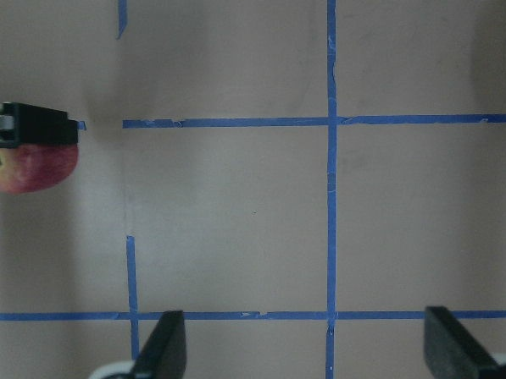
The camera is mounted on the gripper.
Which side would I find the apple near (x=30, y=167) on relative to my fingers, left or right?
The answer is left.
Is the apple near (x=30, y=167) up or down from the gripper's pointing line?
You'd move up.
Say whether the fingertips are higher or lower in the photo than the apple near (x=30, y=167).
In the photo, the fingertips appear lower than the apple near (x=30, y=167).
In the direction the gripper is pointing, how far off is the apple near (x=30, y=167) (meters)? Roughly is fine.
About 0.20 m along the axis.
